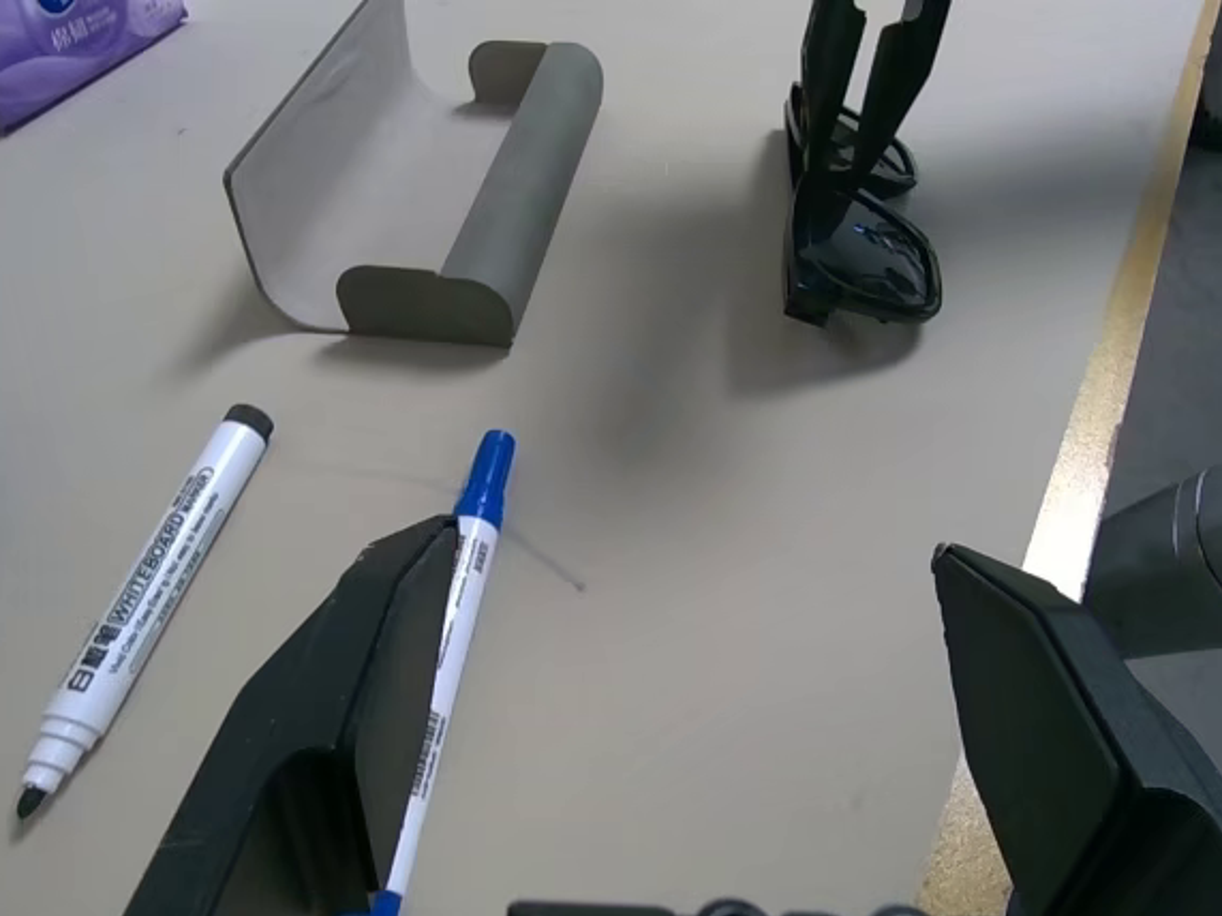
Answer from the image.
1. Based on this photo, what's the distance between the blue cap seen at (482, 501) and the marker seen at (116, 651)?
A string stretched from the blue cap seen at (482, 501) to the marker seen at (116, 651) would measure 0.096m.
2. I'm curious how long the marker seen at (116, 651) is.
The estimate for the length of the marker seen at (116, 651) is 0.120m.
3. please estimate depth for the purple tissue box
Relative to the camera, the purple tissue box sits at a depth of 0.359m.
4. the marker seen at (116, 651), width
To fit around the marker seen at (116, 651), the fingers should spread 0.014m.
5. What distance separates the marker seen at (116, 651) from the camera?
The camera sees the marker seen at (116, 651) at a depth of 0.204m.
